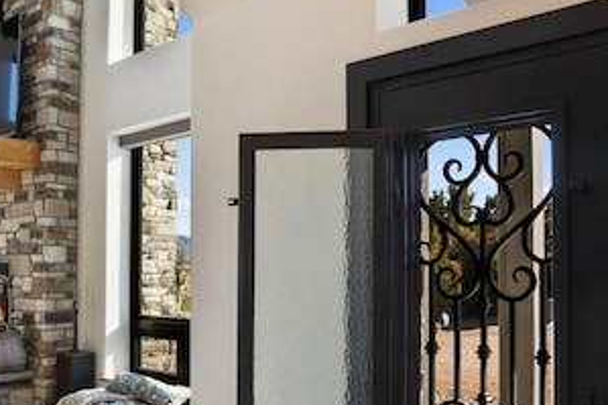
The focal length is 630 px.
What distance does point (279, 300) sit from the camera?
6.95ft

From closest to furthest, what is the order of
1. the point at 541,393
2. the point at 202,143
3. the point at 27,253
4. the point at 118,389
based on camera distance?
the point at 541,393 < the point at 202,143 < the point at 118,389 < the point at 27,253

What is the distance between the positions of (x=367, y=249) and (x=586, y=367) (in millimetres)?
742

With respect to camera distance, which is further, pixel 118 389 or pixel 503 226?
pixel 118 389

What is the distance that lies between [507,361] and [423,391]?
291 millimetres

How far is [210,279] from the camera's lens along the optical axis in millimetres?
2621

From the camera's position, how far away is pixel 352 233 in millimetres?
2096

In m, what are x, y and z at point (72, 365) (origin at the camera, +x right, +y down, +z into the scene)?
(-2.04, 1.44, 5.44)

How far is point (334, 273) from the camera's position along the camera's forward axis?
2111 millimetres

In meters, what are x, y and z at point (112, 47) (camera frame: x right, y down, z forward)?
(-1.73, -1.38, 5.82)

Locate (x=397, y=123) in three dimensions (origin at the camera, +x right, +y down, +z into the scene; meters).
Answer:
(0.31, -0.26, 2.12)

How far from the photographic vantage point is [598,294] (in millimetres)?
1680

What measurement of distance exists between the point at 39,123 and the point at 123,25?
3.94ft

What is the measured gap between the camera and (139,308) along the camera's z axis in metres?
5.67

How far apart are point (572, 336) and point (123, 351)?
4.64 m

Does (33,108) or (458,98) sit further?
(33,108)

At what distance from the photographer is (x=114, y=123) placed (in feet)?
18.6

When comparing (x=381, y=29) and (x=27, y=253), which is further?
(x=27, y=253)

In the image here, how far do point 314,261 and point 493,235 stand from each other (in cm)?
59

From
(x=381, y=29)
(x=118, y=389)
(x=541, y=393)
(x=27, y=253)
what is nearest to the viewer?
(x=541, y=393)

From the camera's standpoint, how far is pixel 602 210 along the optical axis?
5.55 feet

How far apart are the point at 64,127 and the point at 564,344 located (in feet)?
17.2

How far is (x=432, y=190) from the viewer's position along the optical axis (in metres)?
2.10
